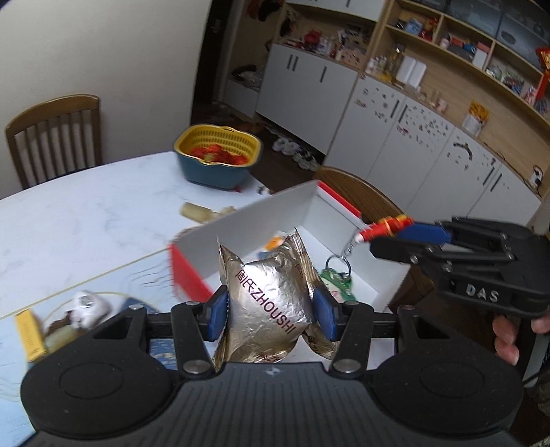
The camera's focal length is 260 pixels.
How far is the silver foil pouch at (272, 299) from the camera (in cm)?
14.0
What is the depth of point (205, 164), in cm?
45.2
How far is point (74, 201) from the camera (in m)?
0.396
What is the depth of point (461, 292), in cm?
11.2
